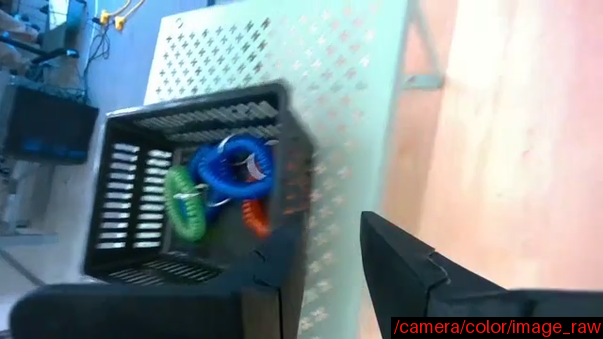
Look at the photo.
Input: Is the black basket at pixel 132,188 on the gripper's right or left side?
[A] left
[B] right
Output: [A] left
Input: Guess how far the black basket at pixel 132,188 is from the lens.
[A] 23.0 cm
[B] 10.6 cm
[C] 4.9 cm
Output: [A] 23.0 cm
